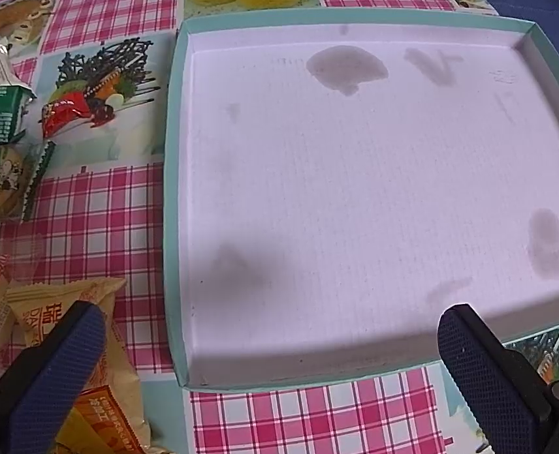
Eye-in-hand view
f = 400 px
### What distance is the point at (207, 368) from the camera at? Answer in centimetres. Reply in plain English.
The depth is 18.9 centimeters.

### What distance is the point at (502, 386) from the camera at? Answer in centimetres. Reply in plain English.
The depth is 7.2 centimeters.

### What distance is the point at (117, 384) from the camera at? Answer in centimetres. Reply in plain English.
The depth is 16.1 centimeters.

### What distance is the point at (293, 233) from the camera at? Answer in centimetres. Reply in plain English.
The depth is 21.7 centimeters.

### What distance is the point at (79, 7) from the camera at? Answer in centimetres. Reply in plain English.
The depth is 29.6 centimeters.

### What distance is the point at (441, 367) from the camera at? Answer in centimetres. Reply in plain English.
The depth is 19.3 centimeters.

